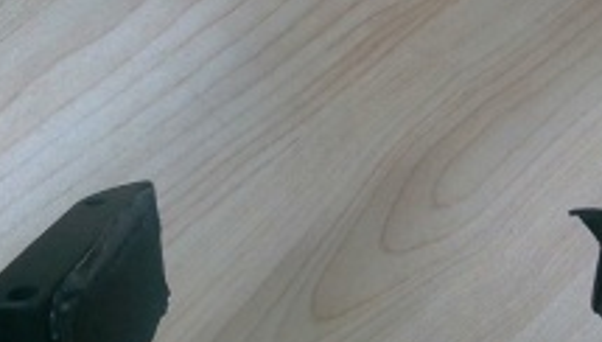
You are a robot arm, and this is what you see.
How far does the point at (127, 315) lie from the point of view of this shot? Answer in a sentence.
Looking through the camera, the point at (127, 315) is about 3.5in away.
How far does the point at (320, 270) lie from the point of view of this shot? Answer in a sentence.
Looking through the camera, the point at (320, 270) is about 7.4in away.
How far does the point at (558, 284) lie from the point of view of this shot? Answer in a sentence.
Looking through the camera, the point at (558, 284) is about 7.3in away.
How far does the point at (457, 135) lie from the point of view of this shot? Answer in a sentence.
Looking through the camera, the point at (457, 135) is about 7.7in away.
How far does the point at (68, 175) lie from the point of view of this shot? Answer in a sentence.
Looking through the camera, the point at (68, 175) is about 7.7in away.
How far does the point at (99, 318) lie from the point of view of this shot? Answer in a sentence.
Looking through the camera, the point at (99, 318) is about 3.2in away.
